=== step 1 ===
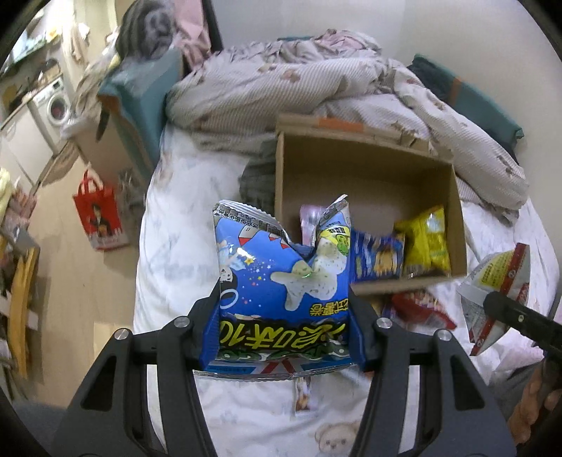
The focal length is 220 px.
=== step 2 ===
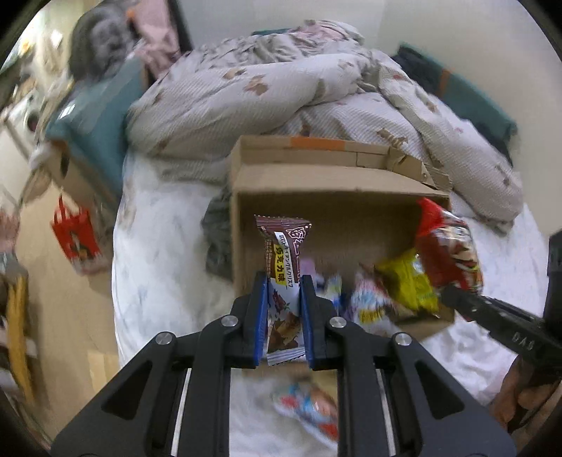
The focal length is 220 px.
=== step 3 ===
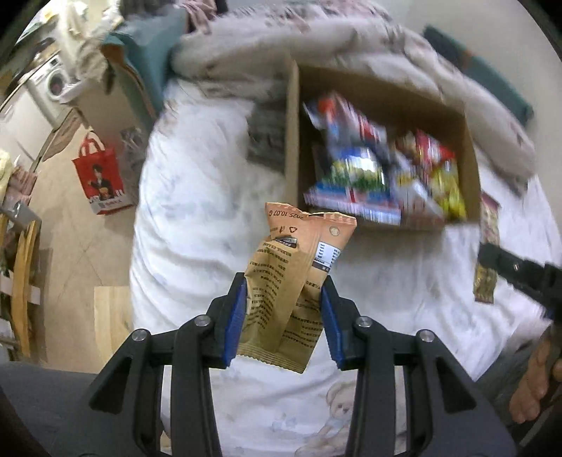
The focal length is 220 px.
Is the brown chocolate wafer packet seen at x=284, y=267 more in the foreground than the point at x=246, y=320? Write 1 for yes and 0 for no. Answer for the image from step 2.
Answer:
0
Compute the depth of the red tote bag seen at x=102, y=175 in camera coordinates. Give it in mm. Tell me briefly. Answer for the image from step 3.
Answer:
Estimated at 616 mm.
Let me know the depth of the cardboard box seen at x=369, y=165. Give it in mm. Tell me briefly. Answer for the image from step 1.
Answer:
It's 304 mm away.
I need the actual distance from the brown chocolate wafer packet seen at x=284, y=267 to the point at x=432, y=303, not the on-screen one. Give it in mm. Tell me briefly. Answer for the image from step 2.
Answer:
266 mm or so.
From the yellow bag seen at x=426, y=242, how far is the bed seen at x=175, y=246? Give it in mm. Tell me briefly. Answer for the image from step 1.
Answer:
395 mm or so.
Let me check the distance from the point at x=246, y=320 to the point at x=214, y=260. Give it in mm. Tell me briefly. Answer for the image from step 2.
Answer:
About 240 mm, straight-line.
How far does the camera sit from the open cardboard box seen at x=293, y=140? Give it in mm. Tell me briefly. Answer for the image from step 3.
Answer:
The open cardboard box seen at x=293, y=140 sits about 190 mm away.
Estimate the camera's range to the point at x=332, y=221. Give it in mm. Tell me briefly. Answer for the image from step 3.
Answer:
It's about 120 mm away.
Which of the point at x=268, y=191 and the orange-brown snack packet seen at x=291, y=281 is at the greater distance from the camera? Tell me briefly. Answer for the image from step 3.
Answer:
The more distant is the point at x=268, y=191.
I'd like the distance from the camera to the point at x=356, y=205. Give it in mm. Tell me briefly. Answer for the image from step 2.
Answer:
It's about 303 mm away.
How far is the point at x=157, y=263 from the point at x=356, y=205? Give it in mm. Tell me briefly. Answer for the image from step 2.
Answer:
Somewhere around 325 mm.
